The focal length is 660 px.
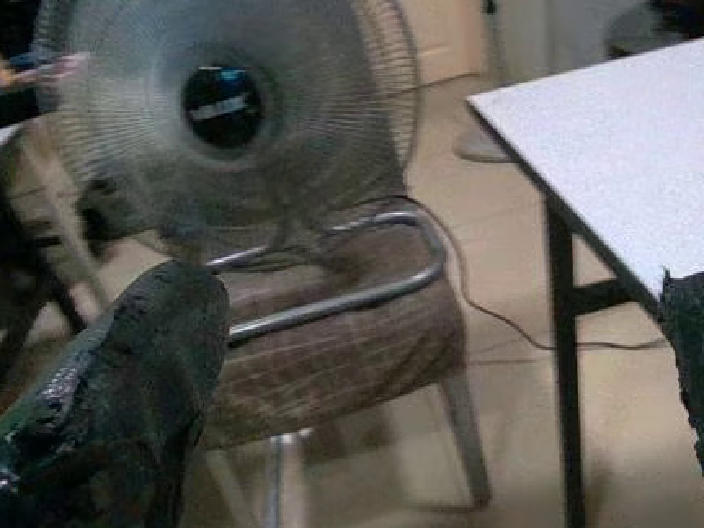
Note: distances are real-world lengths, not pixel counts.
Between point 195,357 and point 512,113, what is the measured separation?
1.575ft

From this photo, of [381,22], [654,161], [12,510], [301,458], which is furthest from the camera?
[301,458]

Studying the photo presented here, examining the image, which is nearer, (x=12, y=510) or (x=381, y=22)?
(x=12, y=510)

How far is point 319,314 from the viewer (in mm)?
812

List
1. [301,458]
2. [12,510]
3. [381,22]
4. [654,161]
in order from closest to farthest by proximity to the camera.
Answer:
[12,510], [654,161], [381,22], [301,458]

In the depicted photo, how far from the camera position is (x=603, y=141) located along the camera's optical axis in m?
0.45

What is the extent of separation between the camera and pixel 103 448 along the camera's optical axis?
6.7 centimetres

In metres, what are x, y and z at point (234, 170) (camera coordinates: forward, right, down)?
(0.765, -0.133, -0.107)

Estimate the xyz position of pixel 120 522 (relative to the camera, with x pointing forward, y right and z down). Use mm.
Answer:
(70, -23, 26)

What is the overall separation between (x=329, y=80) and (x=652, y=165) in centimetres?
39.8

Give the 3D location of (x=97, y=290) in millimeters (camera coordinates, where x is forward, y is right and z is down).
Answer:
(1076, -399, 40)

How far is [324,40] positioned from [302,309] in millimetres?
319

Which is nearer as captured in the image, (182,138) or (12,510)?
(12,510)

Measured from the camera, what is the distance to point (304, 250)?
948mm

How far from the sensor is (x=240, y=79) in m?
0.70

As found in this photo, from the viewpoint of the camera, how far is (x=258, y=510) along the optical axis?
3.520 feet

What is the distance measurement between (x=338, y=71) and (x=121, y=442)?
2.221 feet

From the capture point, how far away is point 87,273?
1061mm

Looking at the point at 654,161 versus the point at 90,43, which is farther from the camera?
the point at 90,43

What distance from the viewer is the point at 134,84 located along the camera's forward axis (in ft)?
2.38

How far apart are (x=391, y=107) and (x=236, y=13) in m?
0.19

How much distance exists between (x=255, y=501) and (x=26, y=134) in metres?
0.66

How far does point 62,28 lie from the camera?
71.9 centimetres
